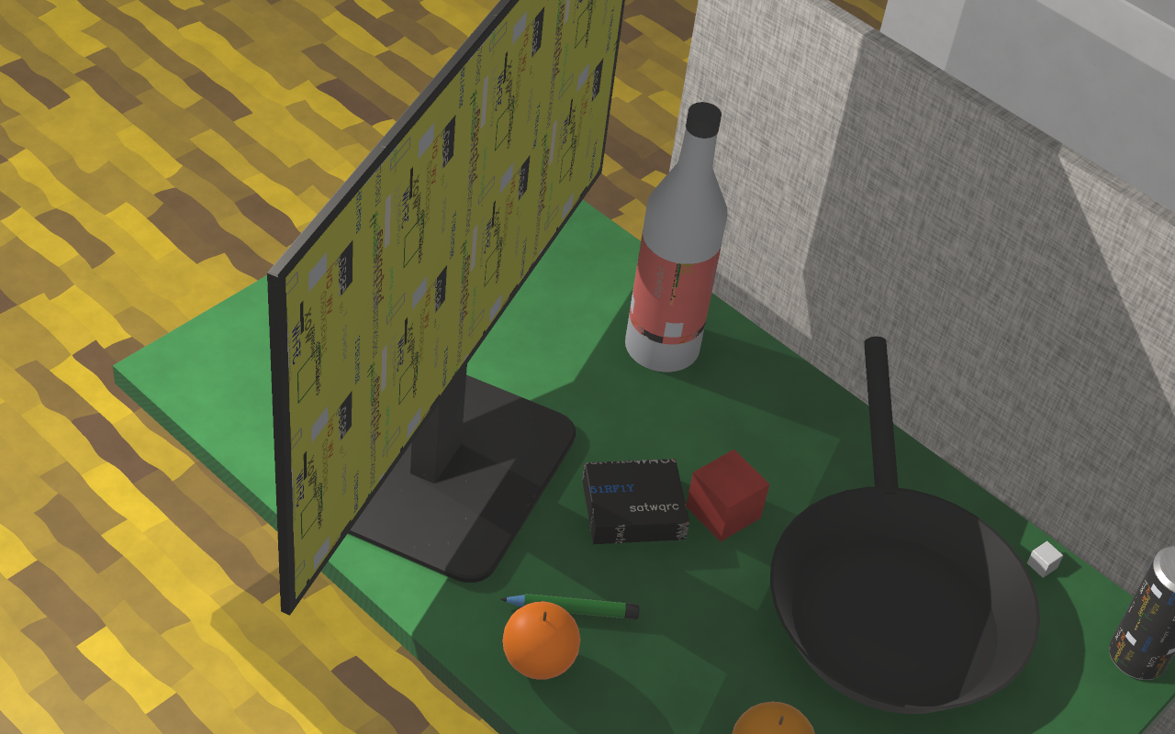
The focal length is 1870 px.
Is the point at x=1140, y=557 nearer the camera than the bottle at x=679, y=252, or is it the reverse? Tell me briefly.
Going with the bottle at x=679, y=252.

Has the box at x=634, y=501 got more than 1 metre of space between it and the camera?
Yes

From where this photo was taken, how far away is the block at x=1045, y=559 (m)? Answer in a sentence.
I'd estimate 1.72 metres.

